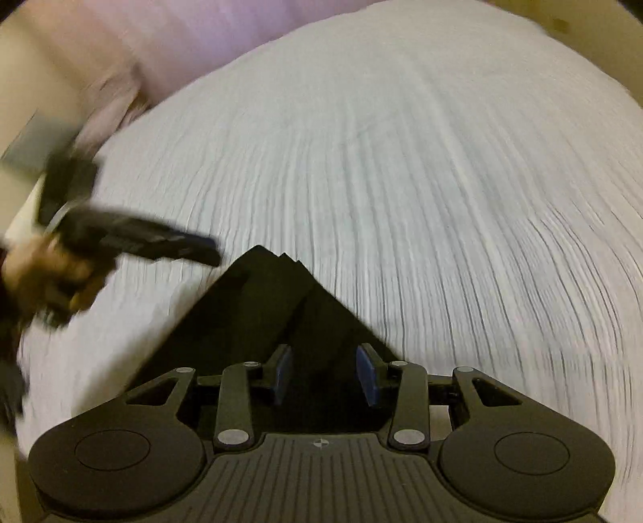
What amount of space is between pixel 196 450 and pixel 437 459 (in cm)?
4.8

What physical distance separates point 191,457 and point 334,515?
0.094 ft

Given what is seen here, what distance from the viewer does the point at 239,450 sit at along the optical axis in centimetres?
5.2

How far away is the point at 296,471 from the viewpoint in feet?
0.149

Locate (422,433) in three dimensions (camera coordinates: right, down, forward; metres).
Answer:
(0.023, 0.034, 0.056)

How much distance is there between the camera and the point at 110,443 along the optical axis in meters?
0.044

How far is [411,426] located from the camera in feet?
0.192

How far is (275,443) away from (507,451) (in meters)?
0.048

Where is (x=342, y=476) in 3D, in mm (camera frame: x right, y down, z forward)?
(5, 36, 44)

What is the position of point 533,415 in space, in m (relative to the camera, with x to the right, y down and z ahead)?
(0.052, 0.034, 0.052)

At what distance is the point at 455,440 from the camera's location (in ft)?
0.167

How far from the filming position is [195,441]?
0.052 metres

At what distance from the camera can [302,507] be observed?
3.7 cm

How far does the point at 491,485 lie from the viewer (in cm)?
3.6

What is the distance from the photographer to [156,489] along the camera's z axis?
0.119ft

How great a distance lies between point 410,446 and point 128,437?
0.194ft

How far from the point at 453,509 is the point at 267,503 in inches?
1.20
